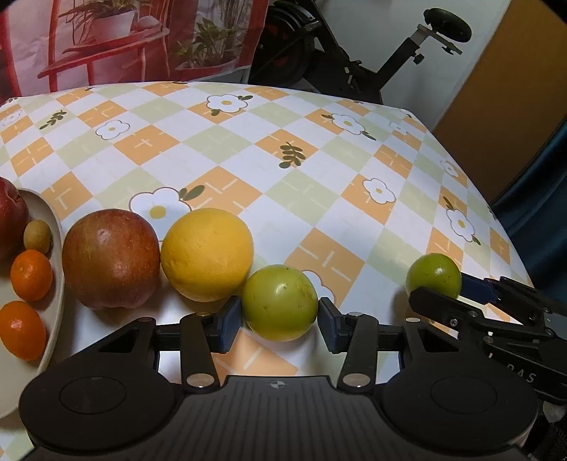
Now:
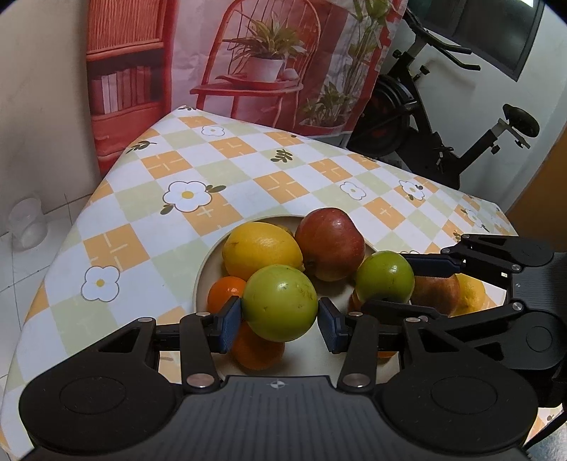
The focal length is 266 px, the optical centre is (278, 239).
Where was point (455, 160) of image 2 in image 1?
[371, 76]
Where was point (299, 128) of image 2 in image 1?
[178, 74]
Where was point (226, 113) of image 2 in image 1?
[83, 83]
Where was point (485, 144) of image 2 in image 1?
[405, 54]
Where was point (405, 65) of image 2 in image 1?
out of view
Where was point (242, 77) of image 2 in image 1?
[90, 42]
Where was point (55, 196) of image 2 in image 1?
out of view
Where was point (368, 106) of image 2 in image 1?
[264, 35]
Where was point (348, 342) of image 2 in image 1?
on the gripper
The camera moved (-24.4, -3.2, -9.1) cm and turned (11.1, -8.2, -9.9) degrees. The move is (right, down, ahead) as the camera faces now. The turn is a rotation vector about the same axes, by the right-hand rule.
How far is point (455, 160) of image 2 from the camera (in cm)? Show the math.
Match in image 1: (371, 76)
Lens distortion: too large to triangulate
Estimated depth ≈ 103.7 cm
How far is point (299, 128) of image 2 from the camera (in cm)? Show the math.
Match in image 1: (178, 74)
Lens distortion: too large to triangulate
Estimated depth ≈ 104.7 cm
